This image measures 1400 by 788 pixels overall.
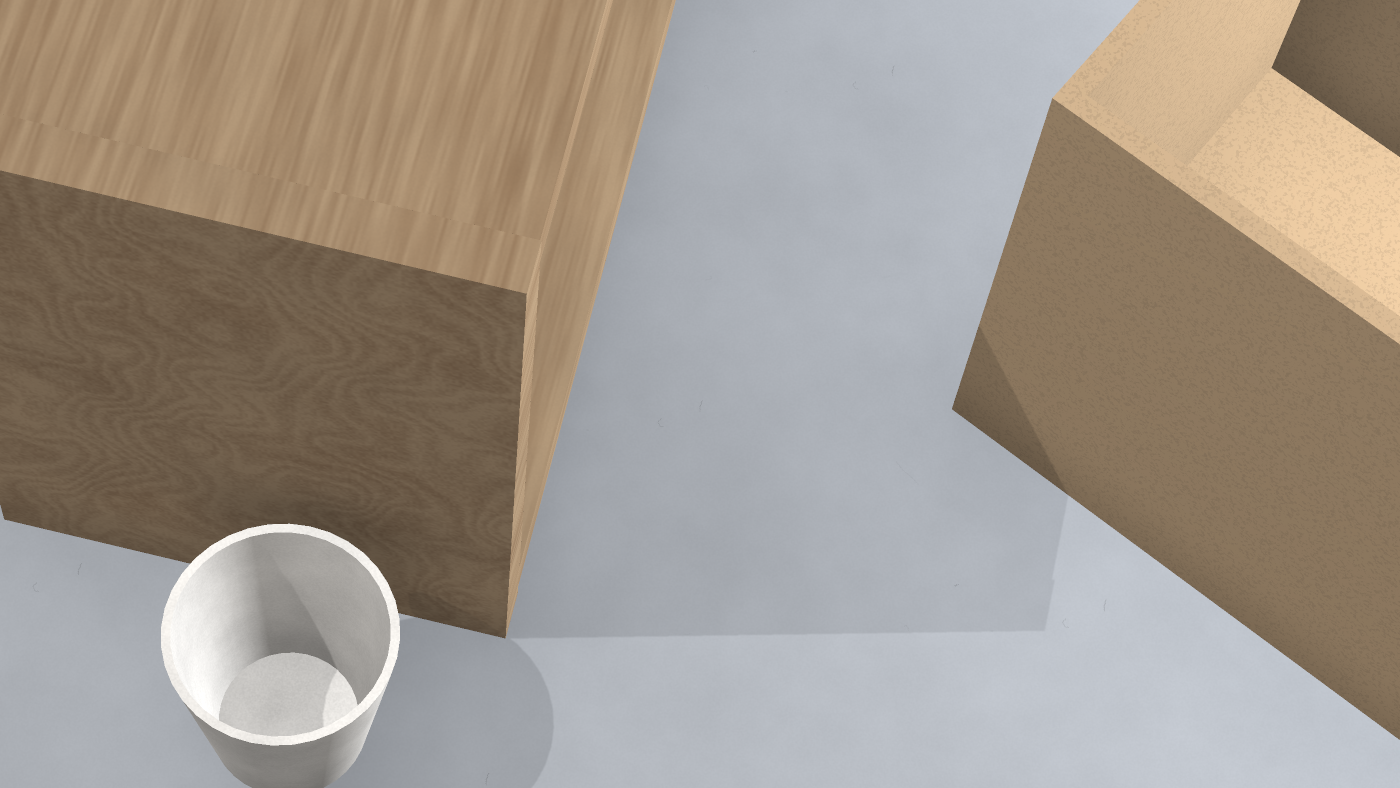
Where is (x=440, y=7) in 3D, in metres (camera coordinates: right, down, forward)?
(-0.075, -0.111, 1.002)

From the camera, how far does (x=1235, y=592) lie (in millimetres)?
1206

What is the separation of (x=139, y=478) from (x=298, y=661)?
0.089 m

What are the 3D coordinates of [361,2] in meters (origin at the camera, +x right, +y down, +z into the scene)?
(-0.097, -0.112, 1.001)

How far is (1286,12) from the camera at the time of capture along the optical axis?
1.264m

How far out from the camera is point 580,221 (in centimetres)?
125.0

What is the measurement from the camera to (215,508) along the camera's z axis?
1152mm

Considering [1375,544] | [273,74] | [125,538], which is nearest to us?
[273,74]

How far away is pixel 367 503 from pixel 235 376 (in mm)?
83

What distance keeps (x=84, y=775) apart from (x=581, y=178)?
278mm

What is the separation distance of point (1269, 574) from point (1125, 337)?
0.110 m

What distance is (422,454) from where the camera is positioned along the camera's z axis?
42.35 inches

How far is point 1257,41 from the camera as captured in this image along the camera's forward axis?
1.250 m

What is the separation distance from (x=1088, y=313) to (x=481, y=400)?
0.713ft

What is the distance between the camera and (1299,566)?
1.162m

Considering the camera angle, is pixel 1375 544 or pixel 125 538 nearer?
pixel 1375 544

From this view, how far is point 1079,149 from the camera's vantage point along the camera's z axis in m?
1.061

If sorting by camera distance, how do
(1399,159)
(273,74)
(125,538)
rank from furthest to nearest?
(1399,159), (125,538), (273,74)

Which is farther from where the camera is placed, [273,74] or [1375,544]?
[1375,544]

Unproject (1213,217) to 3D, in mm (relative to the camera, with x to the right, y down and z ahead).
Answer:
(153, -53, 1039)

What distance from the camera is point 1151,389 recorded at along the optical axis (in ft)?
3.742

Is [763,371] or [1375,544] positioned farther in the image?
[763,371]

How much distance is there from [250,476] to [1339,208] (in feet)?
1.408
